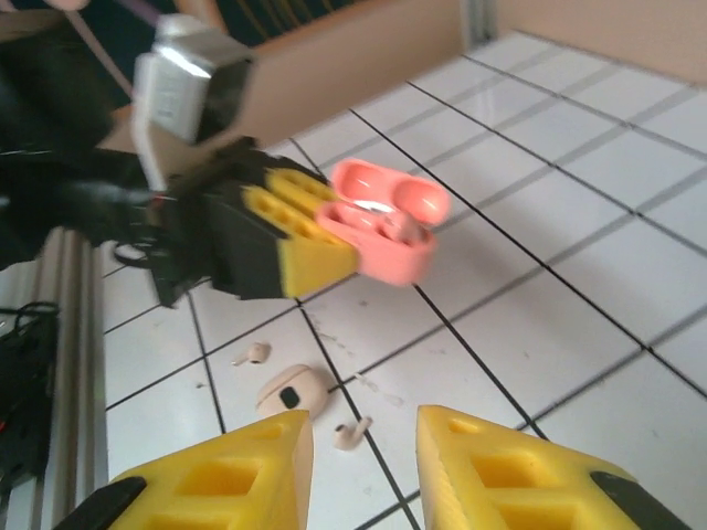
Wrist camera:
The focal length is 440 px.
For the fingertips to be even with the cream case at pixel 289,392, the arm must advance 18.4 cm.
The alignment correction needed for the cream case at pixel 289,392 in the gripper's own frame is 5.0 cm left and 15.7 cm down.
